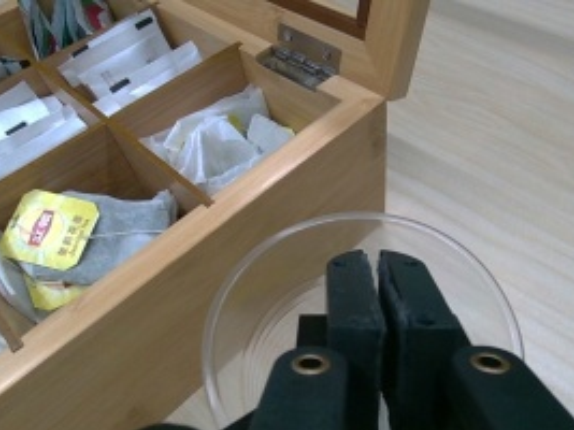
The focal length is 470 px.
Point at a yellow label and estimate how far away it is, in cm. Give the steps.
Position in the image: (54, 220)
Endpoints: (41, 263), (57, 194)
Apparent size = √((57 − 41)² + (263 − 194)²) = 71 px
Actual size ≈ 2.7 cm
Distance from the camera = focal length × actual size ÷ apparent size = 470 × 2.7 ÷ 71 = 17.9 cm
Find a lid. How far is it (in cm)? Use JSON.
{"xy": [370, 29], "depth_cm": 17.7}
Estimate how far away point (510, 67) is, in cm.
31.0
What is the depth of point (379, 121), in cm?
18.8
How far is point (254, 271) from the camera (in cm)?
17.7
